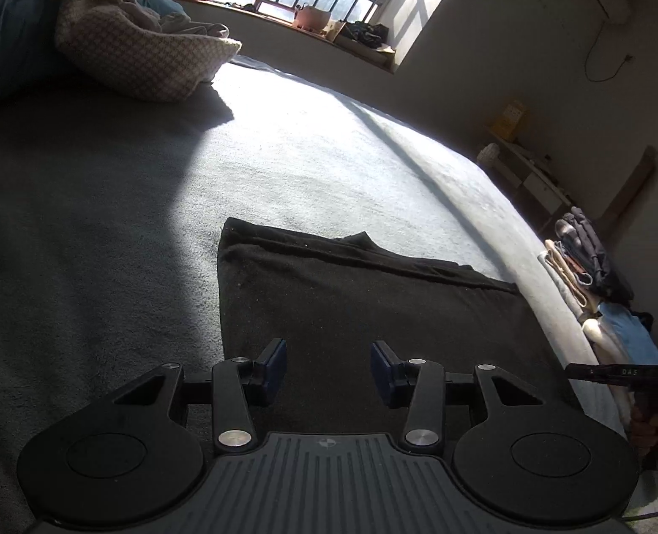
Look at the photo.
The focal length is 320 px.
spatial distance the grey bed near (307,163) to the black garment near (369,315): 0.26 m
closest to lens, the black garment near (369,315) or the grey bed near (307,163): The black garment
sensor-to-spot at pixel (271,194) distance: 0.34 m
